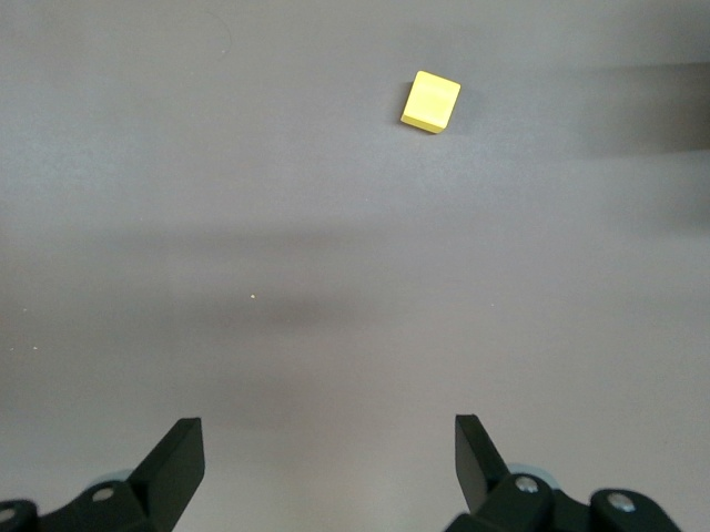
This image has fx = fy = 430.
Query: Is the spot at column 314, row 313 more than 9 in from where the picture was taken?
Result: Yes.
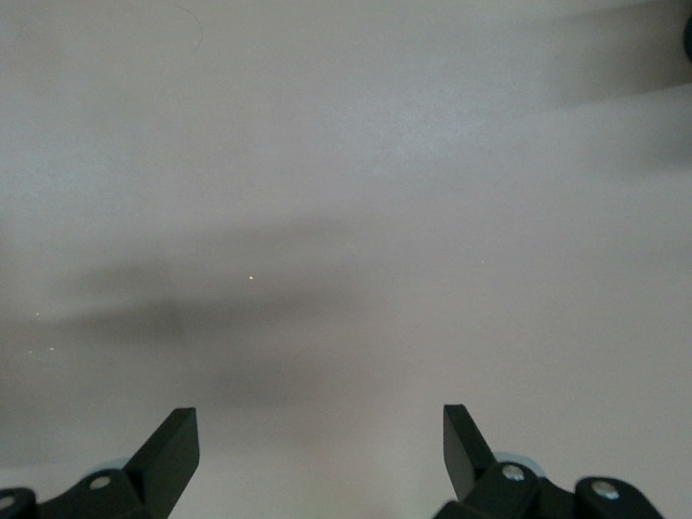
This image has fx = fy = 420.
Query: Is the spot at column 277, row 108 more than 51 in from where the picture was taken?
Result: No.
